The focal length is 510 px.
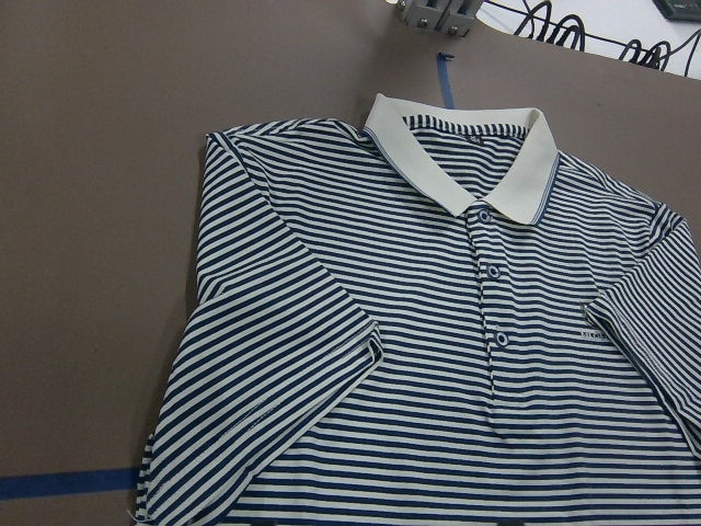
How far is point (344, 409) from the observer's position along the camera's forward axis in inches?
11.85

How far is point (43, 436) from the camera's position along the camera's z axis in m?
0.248

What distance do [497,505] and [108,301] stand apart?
25.7cm

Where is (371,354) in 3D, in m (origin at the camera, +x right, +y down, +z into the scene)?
(0.013, 0.055, 0.315)

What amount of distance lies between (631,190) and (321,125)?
0.304m

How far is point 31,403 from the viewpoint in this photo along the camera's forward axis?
0.252 meters

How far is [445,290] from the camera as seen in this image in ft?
1.184

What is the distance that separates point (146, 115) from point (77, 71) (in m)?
0.055

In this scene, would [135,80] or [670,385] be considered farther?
[670,385]

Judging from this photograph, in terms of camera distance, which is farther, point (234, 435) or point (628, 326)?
point (628, 326)

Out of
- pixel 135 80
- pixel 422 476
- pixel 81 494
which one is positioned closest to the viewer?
pixel 81 494

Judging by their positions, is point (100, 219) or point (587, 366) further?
point (587, 366)

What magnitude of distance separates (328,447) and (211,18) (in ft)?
1.104

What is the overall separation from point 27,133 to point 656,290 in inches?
19.02

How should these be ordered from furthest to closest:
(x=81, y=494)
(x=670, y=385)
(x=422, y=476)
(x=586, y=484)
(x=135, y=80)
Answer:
(x=670, y=385)
(x=135, y=80)
(x=586, y=484)
(x=422, y=476)
(x=81, y=494)

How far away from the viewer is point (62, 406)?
0.257 meters

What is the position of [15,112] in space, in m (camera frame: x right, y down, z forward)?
(-0.209, -0.096, 0.317)

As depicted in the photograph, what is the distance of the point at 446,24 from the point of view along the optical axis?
477 millimetres

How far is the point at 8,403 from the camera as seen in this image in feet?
0.817

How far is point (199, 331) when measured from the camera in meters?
0.285

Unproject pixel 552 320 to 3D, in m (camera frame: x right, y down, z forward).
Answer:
(0.151, 0.041, 0.382)

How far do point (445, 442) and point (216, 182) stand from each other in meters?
0.219

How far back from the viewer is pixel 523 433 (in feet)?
1.086
